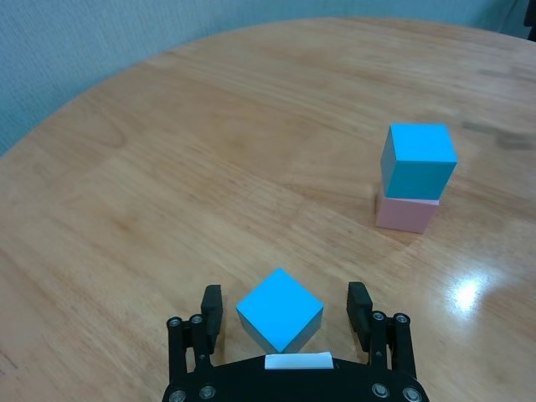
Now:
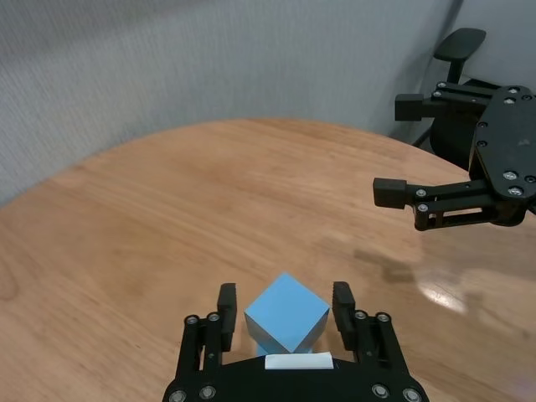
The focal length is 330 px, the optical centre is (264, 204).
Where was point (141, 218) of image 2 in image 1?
[236, 91]
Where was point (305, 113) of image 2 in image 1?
hidden
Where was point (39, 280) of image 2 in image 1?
[144, 134]
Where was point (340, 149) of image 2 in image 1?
[439, 41]
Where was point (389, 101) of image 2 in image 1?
hidden
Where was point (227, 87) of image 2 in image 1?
out of view
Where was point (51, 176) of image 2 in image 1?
[144, 59]
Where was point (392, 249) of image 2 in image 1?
[505, 123]
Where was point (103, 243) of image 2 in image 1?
[201, 109]
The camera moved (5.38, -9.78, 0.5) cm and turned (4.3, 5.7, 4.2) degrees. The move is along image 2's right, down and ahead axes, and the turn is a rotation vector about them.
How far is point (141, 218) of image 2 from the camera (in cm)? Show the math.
Same point in image 1: (236, 91)
Lens distortion: small
Without the rotation = (236, 91) rotated by (-4.3, -5.7, -4.2) degrees = (196, 120)
Parallax in y = 120 - 218 = -98 px
Pixels from centre = 120 - 204 = -84 px
Depth = (focal length · move down - pixels from centre · move ahead) / parallax = (330 · (-9.78) - (-84) · 0.5) / (-98) = (-3227.4 - (-42)) / (-98) = -3185.4 / (-98) = 32.5 cm
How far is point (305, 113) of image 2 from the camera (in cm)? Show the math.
Same point in image 1: hidden, so can't triangulate
Estimated depth ≈ 70.5 cm
